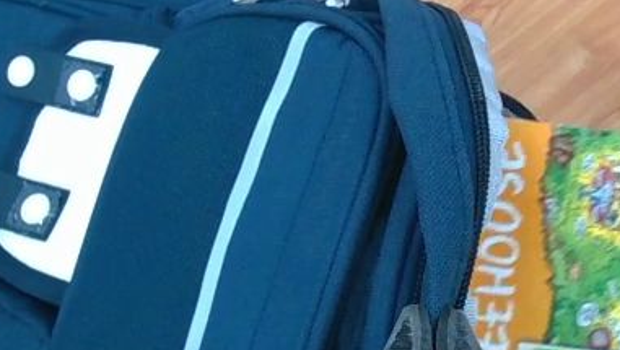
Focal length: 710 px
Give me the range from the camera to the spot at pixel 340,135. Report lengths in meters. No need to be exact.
Roughly 0.26 m
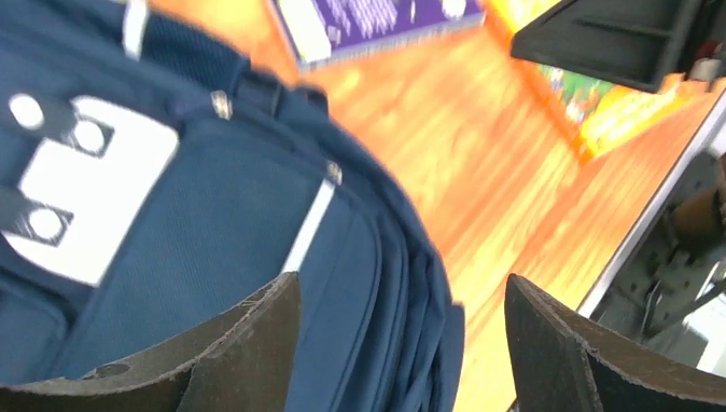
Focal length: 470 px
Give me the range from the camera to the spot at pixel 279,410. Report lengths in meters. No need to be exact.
Roughly 0.12 m
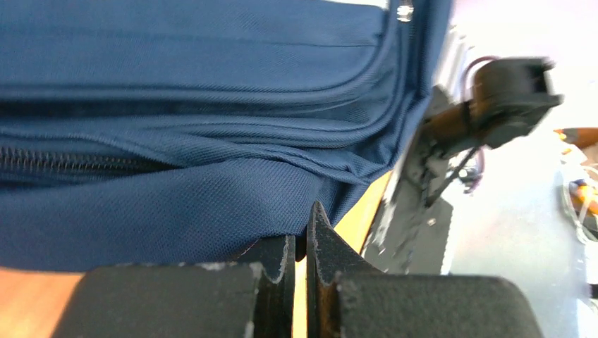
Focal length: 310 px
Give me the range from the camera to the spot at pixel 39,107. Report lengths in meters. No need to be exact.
Roughly 0.11 m
